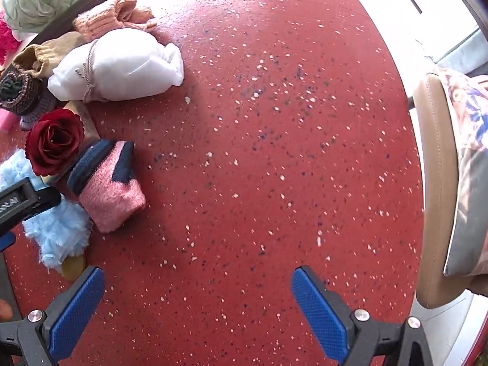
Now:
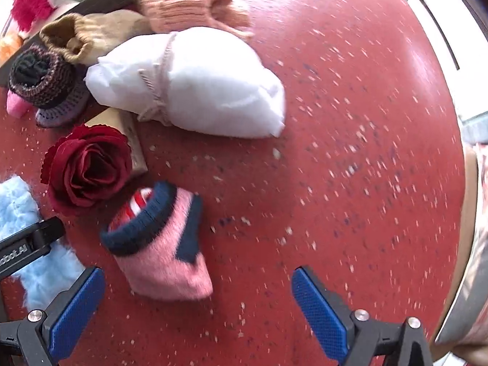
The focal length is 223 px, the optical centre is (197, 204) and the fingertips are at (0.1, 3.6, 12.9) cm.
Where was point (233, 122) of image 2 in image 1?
[139, 84]
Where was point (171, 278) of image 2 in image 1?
[111, 197]
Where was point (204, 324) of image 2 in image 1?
[161, 253]
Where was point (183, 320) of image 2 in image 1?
[145, 253]
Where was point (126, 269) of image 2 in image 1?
[85, 203]
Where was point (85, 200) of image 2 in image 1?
[55, 159]
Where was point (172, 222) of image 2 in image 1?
[109, 159]
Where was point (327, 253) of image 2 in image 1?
[250, 167]
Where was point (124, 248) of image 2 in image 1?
[79, 183]
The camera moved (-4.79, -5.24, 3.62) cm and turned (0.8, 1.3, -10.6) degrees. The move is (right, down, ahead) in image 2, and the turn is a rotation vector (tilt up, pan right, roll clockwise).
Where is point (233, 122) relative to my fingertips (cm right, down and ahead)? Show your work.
In image 1: (139, 84)
Lens distortion: too large to triangulate
Estimated depth ≈ 11.0 cm
Right of the camera ≈ 1.9 cm
Down from the camera ≈ -4.3 cm
From the fingertips = (right, down, depth) - fingertips = (1.9, -4.3, 11.0) - (0.1, 3.6, 12.9) = (1.8, -7.9, -1.9) cm
Between the fingers? no
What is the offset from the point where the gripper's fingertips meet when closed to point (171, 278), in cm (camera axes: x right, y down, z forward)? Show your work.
In image 1: (111, 197)
Lens distortion: small
Corrected for the turn = (111, 197) rotated by (-0.8, -1.3, 10.6) degrees = (108, 184)
Shift in y = 184 - 278 = -94 px
Pixels from centre = 184 - 204 = -20 px
Depth = (focal length · move down - pixels from centre · move ahead) / shift = (223 · (-5.24) - (-20) · 3.62) / (-94) = (-1168.52 - (-72.4)) / (-94) = -1096.12 / (-94) = 11.7 cm
Right of the camera ≈ -1.4 cm
Down from the camera ≈ 4.1 cm
From the fingertips = (right, down, depth) - fingertips = (-1.4, 4.1, 11.7) - (0.1, 3.6, 12.9) = (-1.5, 0.5, -1.2) cm
Between the fingers? yes
